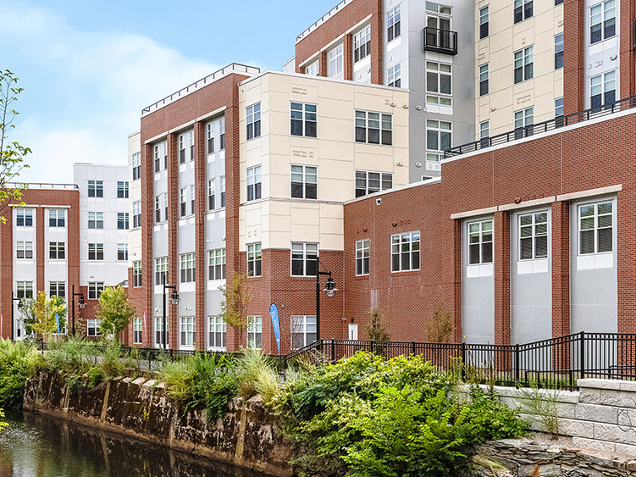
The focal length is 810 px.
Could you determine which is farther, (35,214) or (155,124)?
(35,214)

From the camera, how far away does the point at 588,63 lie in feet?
114

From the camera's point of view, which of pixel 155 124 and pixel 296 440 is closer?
pixel 296 440

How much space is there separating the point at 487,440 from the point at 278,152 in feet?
83.8

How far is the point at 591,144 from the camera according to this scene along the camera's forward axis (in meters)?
26.3

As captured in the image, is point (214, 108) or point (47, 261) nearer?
point (214, 108)

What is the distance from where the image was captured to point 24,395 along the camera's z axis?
45.5 metres

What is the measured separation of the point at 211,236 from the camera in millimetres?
47060

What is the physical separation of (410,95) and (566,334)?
19833 mm

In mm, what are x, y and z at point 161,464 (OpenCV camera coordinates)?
(-5404, 7833, 28497)

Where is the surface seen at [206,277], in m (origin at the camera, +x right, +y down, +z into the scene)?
(-6.42, 2.25, 47.36)

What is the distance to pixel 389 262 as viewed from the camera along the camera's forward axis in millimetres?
38223

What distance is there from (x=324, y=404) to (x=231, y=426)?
22.7ft

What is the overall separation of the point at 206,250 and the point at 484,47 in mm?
19500

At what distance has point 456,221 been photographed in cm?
3300

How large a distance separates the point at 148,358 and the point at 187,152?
15.6 metres

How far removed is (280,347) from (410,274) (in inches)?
335

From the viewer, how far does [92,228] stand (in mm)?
80597

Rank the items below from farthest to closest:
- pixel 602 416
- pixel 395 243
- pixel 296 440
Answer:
1. pixel 395 243
2. pixel 296 440
3. pixel 602 416

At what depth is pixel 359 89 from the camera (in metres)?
43.4

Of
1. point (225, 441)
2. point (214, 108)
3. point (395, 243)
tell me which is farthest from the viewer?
point (214, 108)

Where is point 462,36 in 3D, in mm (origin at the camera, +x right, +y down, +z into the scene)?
(8102, -11255, 45034)

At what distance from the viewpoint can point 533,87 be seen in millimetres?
40546
